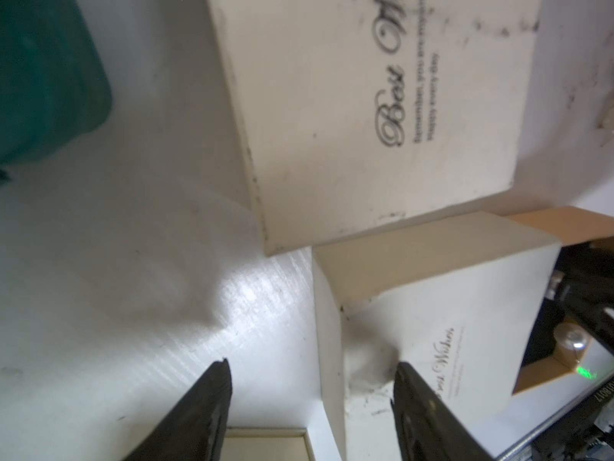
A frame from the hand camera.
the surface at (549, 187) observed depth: 13.5 centimetres.
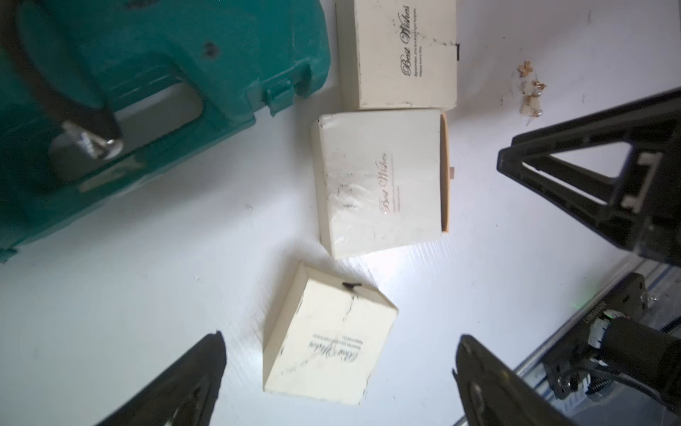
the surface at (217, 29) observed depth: 10.9 centimetres.
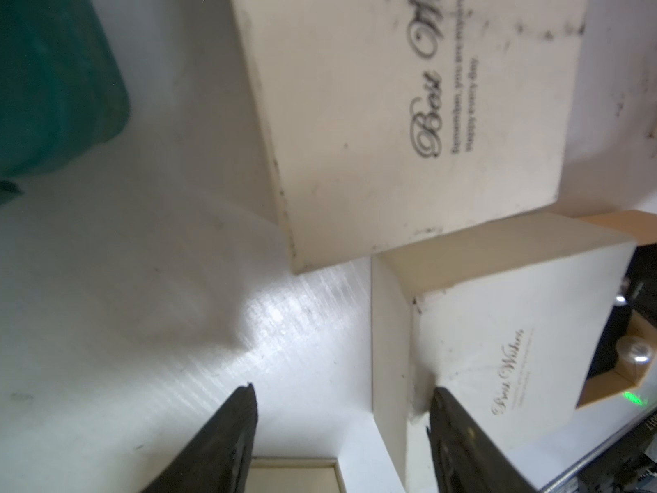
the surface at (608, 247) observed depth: 9.2 centimetres.
